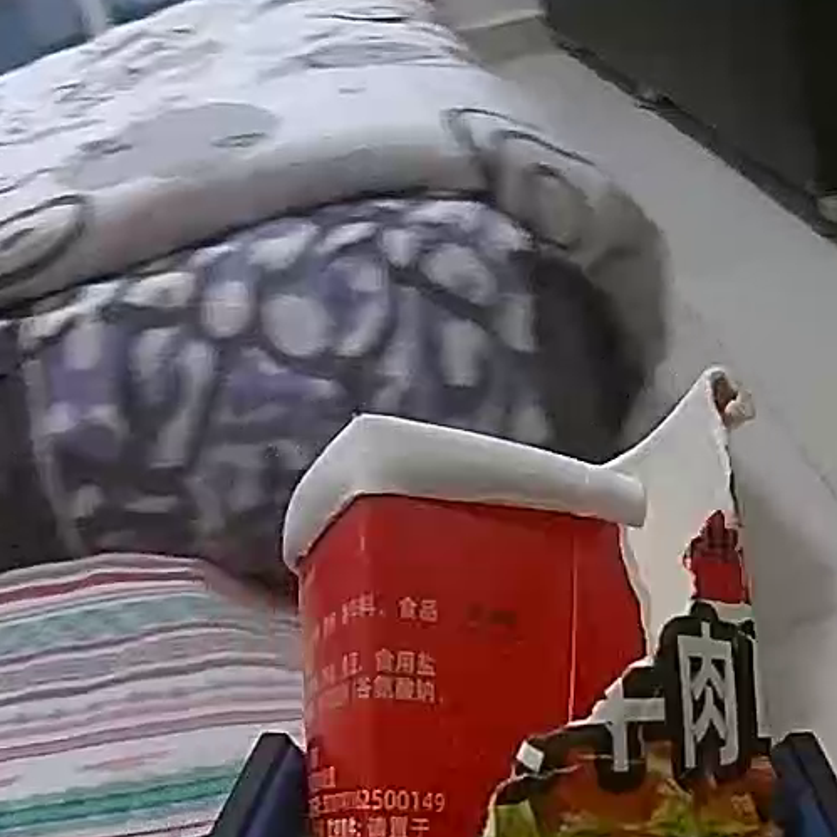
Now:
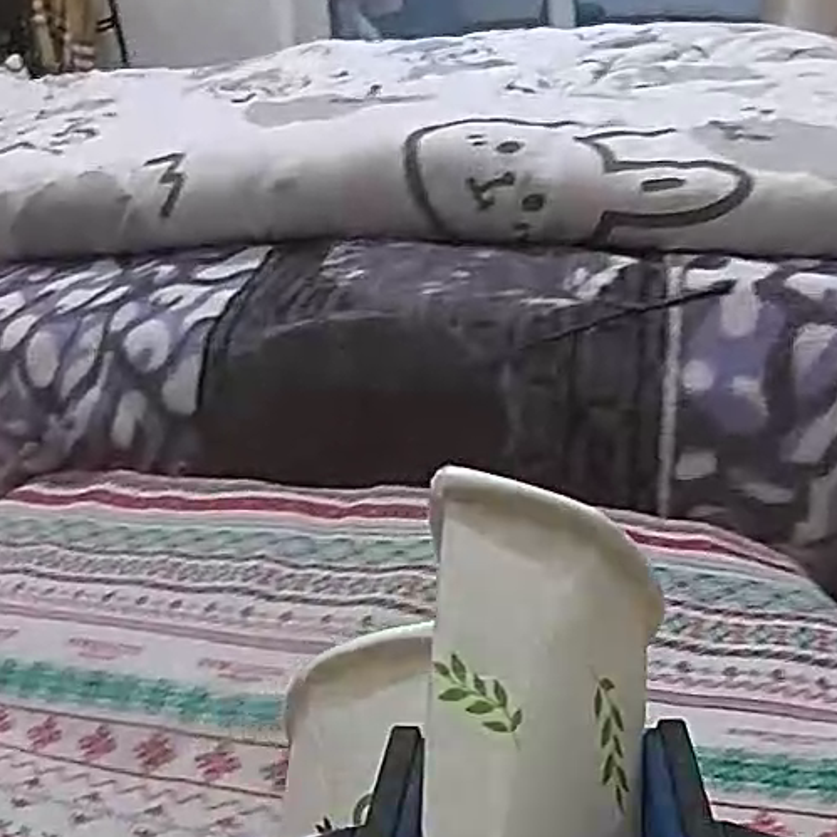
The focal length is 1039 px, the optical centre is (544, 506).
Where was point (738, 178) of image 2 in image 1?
[80, 206]
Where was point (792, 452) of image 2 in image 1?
[158, 460]
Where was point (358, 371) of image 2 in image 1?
out of view
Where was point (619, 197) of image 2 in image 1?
out of view
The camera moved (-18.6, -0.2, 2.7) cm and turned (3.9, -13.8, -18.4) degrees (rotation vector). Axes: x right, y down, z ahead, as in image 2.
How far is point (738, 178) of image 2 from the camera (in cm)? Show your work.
Match in image 1: (80, 206)
Lens distortion: too large to triangulate
Depth by eye ≈ 57.7 cm
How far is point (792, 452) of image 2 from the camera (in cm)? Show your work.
Match in image 1: (158, 460)
Lens distortion: too large to triangulate
Depth by eye ≈ 51.6 cm
